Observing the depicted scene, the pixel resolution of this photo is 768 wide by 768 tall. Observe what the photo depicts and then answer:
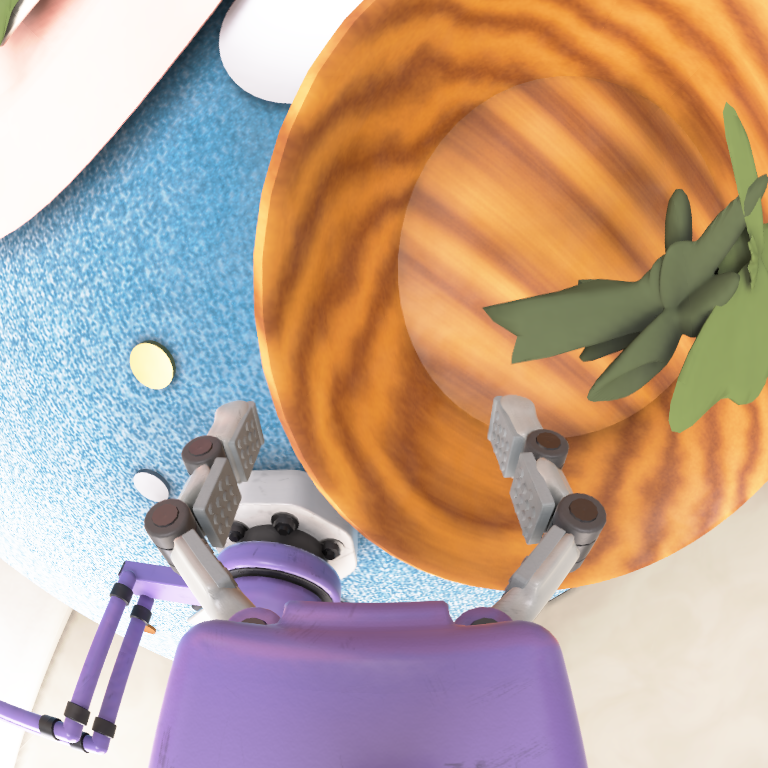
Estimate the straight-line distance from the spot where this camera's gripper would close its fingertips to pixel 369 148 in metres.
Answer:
0.13

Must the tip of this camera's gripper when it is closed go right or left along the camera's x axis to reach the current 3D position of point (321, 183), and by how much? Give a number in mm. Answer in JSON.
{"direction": "left", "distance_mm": 23}

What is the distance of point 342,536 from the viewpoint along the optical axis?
33.8 centimetres

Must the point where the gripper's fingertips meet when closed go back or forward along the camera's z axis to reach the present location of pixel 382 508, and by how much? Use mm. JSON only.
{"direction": "forward", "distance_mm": 92}

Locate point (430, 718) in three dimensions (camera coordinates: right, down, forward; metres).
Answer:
(0.006, 0.044, 0.038)

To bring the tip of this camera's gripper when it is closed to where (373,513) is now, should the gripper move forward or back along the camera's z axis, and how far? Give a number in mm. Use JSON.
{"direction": "forward", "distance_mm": 84}

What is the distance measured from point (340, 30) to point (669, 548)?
1.285ft

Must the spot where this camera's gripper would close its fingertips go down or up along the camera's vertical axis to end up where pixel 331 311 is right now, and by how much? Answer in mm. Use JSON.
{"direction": "up", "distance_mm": 50}

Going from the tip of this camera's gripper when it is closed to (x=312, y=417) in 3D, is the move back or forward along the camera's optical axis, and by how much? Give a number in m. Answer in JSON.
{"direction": "forward", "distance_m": 0.053}

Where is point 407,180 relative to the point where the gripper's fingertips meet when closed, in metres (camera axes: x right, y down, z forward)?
(0.017, -0.135, 0.086)

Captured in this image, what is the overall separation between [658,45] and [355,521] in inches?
13.51

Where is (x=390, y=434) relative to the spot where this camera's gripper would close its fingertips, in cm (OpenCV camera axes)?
(0.7, 2.0, 12.2)

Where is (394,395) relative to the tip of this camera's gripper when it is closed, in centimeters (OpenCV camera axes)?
(1.0, -0.5, 13.0)

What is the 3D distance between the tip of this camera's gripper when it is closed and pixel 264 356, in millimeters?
56

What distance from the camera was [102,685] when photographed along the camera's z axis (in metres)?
1.02

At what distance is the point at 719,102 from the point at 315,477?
0.36m

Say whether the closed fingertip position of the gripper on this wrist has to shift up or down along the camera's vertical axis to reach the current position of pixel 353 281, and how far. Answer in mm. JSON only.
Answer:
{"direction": "up", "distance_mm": 69}

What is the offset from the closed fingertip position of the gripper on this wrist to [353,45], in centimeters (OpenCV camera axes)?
(-0.7, -12.6, -3.2)

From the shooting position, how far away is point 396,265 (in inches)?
9.88

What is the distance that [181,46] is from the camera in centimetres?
16.0
